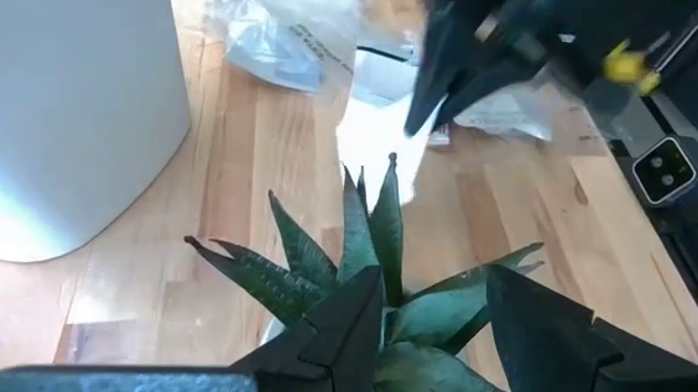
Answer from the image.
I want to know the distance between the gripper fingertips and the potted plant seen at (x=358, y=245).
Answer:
Approx. 41 millimetres.
